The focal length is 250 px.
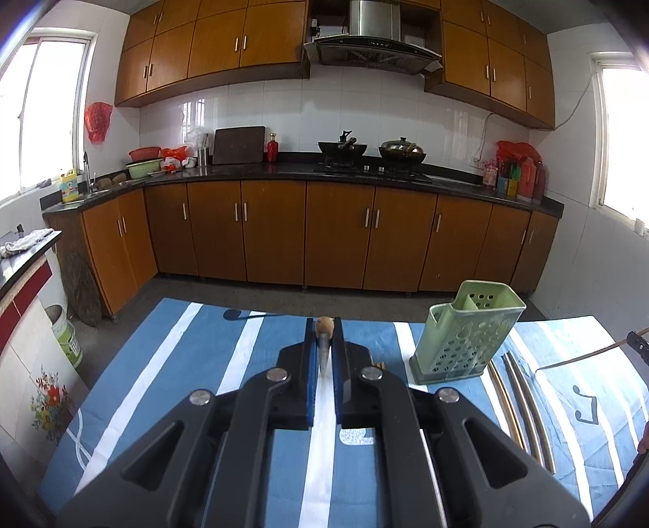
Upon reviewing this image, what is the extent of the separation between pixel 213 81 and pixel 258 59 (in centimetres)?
45.2

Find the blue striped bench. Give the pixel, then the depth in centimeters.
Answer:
(194, 349), 34.0 centimeters

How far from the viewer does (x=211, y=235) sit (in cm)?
144.6

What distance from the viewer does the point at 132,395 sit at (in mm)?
234

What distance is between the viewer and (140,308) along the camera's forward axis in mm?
1277

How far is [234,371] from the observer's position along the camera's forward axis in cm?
31.6

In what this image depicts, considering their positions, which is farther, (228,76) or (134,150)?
(134,150)

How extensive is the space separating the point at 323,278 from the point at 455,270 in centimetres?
87.2

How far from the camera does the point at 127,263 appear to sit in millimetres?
1237

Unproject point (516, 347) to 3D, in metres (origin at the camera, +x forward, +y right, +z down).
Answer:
(0.359, 0.376, 0.161)

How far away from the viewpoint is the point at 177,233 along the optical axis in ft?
4.75

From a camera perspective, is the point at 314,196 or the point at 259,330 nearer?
the point at 259,330

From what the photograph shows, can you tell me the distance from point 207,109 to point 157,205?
900 mm

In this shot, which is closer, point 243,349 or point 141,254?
point 243,349

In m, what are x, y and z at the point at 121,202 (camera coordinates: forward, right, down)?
(1.110, -1.235, -0.379)

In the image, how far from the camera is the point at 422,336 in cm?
31.6

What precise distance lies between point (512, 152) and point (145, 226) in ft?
9.18

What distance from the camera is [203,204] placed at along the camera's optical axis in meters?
1.35
